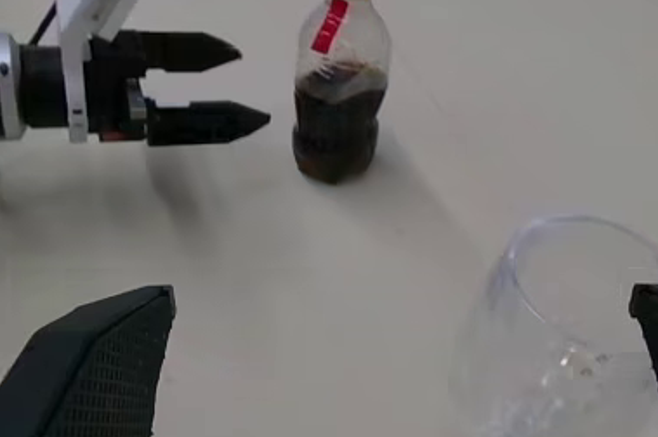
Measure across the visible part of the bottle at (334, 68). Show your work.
Real size ≈ 5.9 cm
Edges: (298, 65), (388, 73)
Size in pixels = √((388 − 298)² + (73 − 65)²) = 90 px
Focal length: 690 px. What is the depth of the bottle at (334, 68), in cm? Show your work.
Depth = focal length × real size / size in pixels = 690 × 5.9 / 90 = 45.2 cm
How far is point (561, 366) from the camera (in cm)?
19.5
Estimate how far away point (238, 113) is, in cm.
42.3
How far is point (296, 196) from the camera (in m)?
0.477
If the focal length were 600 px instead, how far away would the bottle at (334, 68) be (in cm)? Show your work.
Depth = focal length × real size / size in pixels = 600 × 5.9 / 90 = 39.3 cm
